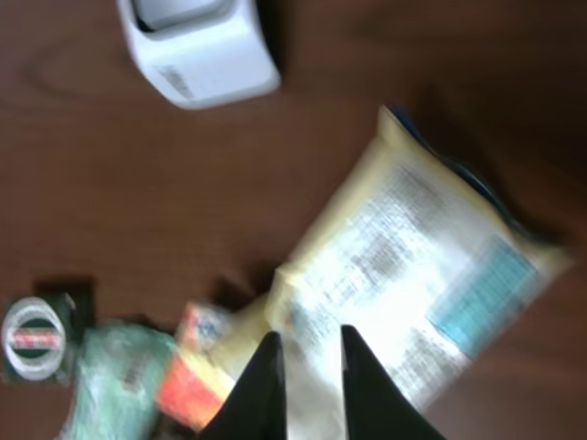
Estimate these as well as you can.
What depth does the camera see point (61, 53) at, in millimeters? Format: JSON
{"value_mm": 361}
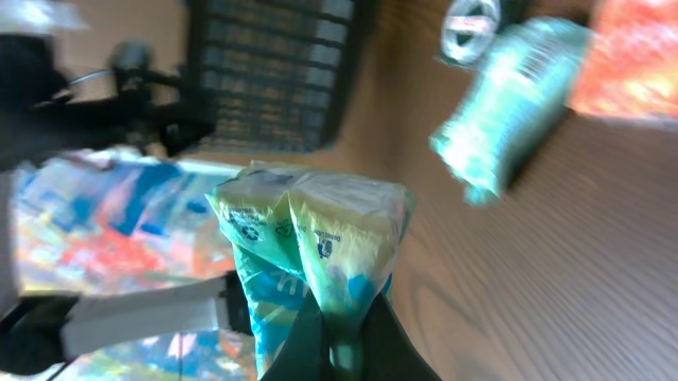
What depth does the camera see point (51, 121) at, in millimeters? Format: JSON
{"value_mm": 375}
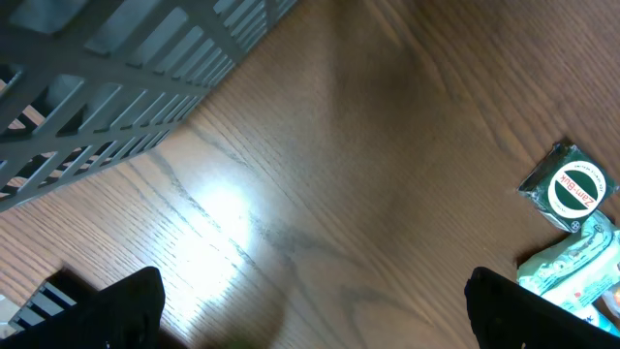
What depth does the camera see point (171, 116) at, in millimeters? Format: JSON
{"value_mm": 239}
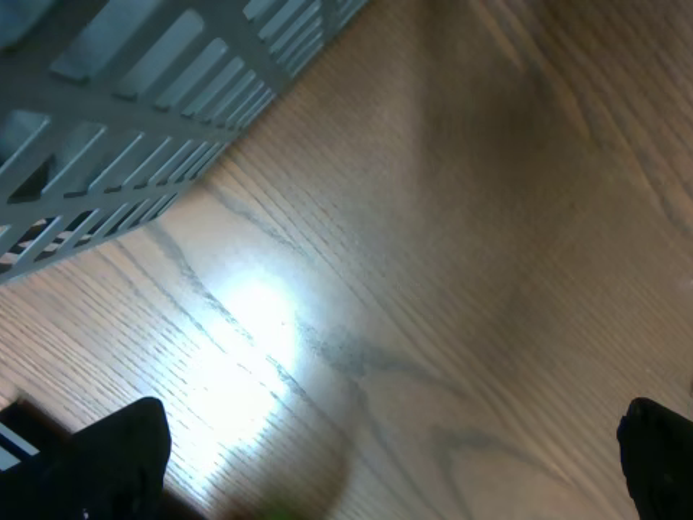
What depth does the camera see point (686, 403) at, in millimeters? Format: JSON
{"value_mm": 313}
